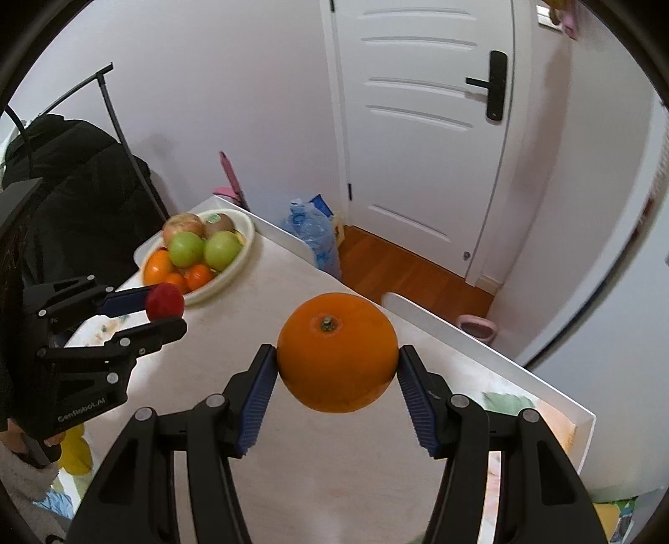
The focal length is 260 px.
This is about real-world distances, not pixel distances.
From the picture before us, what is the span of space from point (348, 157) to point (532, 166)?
0.912m

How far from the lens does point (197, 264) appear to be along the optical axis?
0.306 m

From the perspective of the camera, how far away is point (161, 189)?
0.684 meters

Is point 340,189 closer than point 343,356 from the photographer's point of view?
No

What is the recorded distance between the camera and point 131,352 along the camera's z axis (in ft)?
0.365

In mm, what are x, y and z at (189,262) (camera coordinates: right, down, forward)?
(-193, -30, 299)

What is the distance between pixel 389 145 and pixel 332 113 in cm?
34.0

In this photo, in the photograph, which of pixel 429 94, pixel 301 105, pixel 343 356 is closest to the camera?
pixel 343 356

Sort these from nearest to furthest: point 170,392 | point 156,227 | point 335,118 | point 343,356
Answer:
point 343,356 < point 170,392 < point 156,227 < point 335,118

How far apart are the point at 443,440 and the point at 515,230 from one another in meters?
1.108

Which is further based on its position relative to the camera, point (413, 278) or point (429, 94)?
point (413, 278)

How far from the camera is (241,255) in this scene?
12.34 inches

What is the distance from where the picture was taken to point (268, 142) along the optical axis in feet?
3.028

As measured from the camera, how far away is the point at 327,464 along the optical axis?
0.180m

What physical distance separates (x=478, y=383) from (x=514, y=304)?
1.441ft

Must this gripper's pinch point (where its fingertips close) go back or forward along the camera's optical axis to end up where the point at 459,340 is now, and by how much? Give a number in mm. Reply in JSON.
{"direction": "forward", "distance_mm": 88}

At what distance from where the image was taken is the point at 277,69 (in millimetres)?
736

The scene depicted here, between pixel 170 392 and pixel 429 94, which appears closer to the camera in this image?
pixel 170 392

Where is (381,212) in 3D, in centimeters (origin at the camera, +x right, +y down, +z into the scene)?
(25.5, -39.8, 135.7)

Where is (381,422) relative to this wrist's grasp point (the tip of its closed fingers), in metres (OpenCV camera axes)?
(0.040, 0.085, 0.072)

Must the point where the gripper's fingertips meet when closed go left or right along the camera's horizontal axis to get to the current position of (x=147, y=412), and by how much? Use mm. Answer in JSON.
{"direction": "left", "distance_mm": 65}

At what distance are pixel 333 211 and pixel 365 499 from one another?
1.430 meters

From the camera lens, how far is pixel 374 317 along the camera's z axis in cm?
11.0

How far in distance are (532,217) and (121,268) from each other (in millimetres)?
1372

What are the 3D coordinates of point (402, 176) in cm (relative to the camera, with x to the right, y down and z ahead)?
(31.9, -51.4, 110.7)

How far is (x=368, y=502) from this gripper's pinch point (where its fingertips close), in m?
0.147

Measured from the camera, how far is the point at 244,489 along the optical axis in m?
0.163
